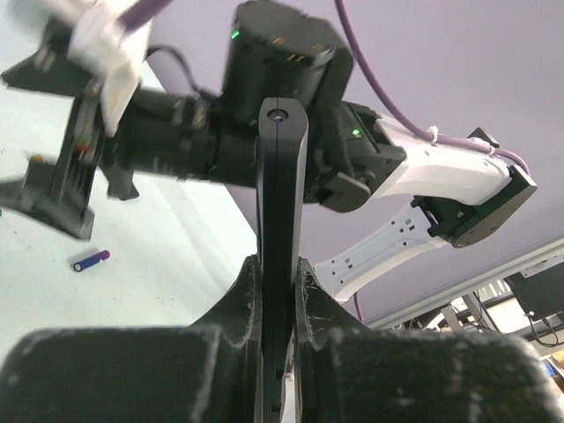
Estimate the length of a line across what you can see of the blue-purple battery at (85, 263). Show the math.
Physical size ≈ 4.1 cm
Endpoints: (73, 269), (108, 253)
Apparent size = √((108 - 73)² + (269 - 253)²) = 38 px
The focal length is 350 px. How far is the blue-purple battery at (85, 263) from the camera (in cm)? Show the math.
Distance = focal length × physical size / apparent size = 350 × 4.1 / 38 = 37.8 cm
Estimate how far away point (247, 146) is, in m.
0.228
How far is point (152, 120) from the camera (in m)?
0.211
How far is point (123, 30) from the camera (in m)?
0.138
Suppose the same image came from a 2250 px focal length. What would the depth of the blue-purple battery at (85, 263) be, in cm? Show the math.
Distance = focal length × physical size / apparent size = 2250 × 4.1 / 38 = 242.8 cm
